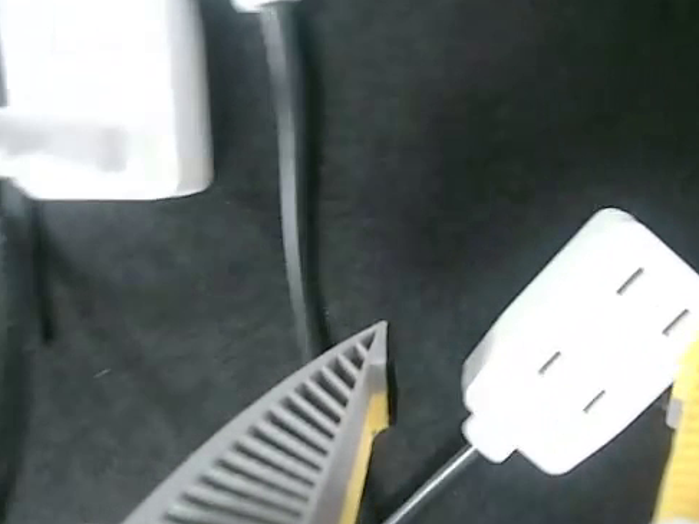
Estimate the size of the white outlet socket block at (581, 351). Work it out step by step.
Actual span ≈ 5.7 cm
Edge pixels: (481, 452), (678, 255)
Apparent span = √((678 - 481)² + (452 - 255)²) = 279 px
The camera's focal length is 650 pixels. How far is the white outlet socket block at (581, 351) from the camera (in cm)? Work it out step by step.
Distance from the camera = focal length × actual span / apparent span = 650 × 5.7 / 279 = 13.3 cm
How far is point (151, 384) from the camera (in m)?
0.151
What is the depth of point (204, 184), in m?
0.139
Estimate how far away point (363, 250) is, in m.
0.143
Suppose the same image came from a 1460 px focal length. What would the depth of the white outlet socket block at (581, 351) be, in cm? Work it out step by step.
Distance from the camera = focal length × actual span / apparent span = 1460 × 5.7 / 279 = 29.8 cm
